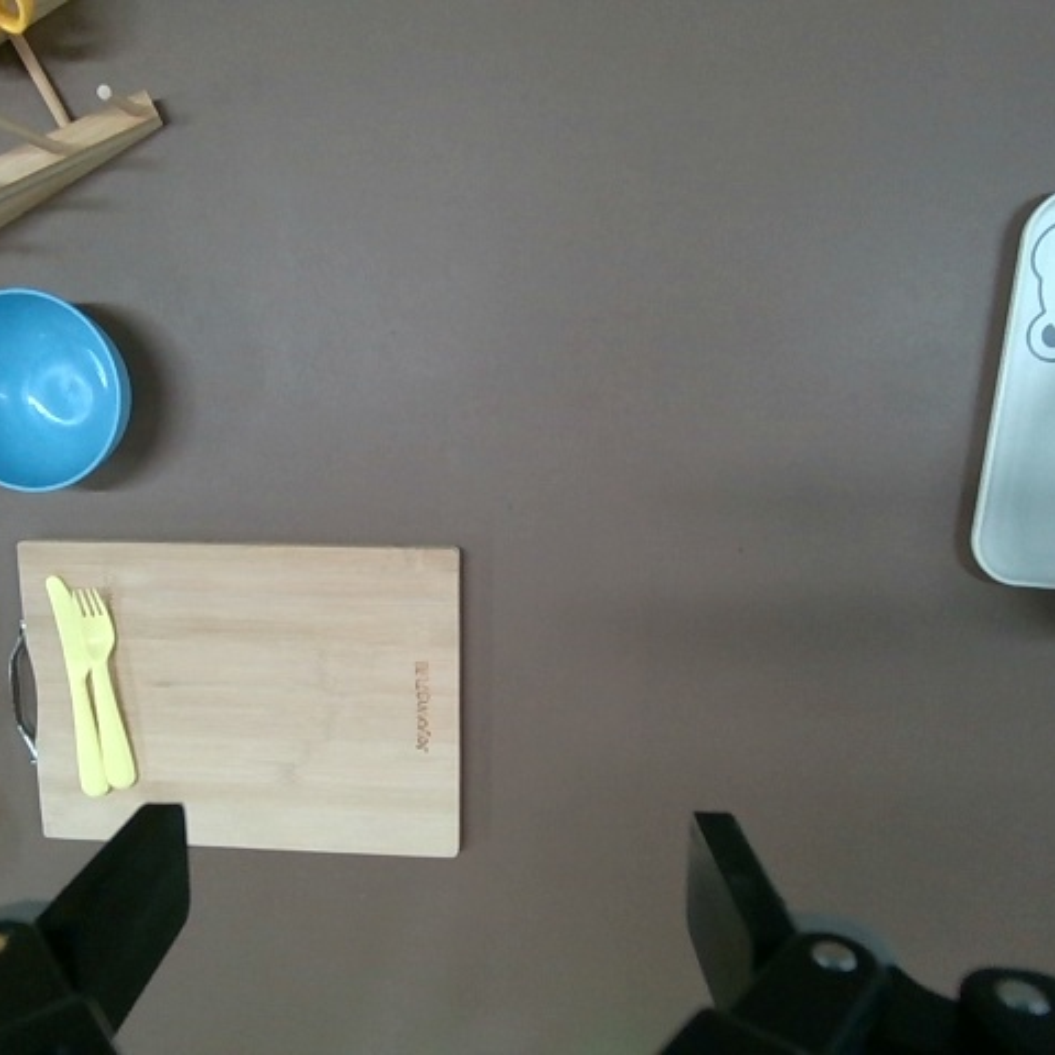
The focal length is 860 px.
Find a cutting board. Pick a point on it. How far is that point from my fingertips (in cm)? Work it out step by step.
Where the fingertips would meet: pixel (439, 859), depth ≈ 16.4 cm
Cutting board: pixel (289, 675), depth ≈ 63.3 cm
Forward = object depth - fingertip depth = 63.3 - 16.4 = 46.9 cm
Right of the fingertips ≈ -14.1 cm
Down from the fingertips ≈ 4.1 cm
Distance = sqrt(forward^2 + right^2 + down^2) = sqrt(46.9^2 + (-14.1)^2 + 4.1^2) = 49.1 cm
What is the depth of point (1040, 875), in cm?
63.5
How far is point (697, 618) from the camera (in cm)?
62.0
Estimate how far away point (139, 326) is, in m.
0.61
